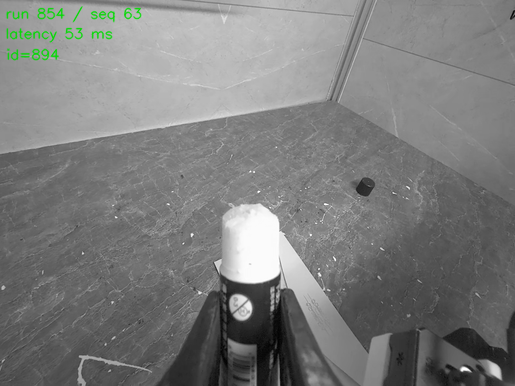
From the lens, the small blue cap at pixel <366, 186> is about forty-one centimetres away.
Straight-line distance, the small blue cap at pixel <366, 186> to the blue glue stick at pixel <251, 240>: thirty-nine centimetres.
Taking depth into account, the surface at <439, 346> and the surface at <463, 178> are fifty-seven centimetres apart.
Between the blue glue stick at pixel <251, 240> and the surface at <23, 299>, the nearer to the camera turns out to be the blue glue stick at pixel <251, 240>.
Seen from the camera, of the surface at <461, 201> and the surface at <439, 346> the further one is the surface at <461, 201>.
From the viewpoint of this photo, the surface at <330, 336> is twenty-five centimetres away.
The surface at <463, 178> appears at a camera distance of fifty-two centimetres.
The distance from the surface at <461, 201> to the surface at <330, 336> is forty-two centimetres.
